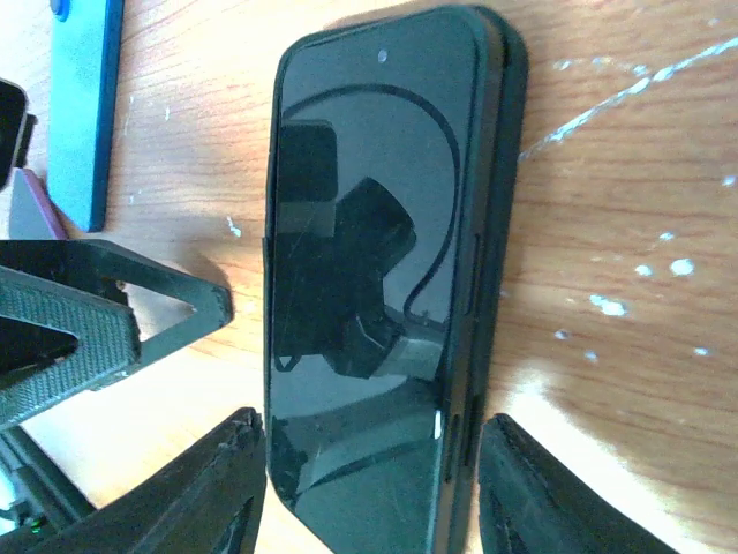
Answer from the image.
**Question:** Lateral avoidance of the black phone case seen at (x=482, y=247): which direction should the gripper move?
**Answer:** left

**Question:** I need the light blue case seen at (x=85, y=40) at the black phone case seen at (x=482, y=247). Do I move it left or right in the picture?
**Answer:** right

**Question:** vertically in the picture, does the light blue case seen at (x=85, y=40) go down or up to reach the black phone case seen at (x=482, y=247)?
**Answer:** down

**Question:** depth relative to the camera, the black phone case seen at (x=482, y=247) vs the light blue case seen at (x=85, y=40): farther or closer?
**Answer:** closer

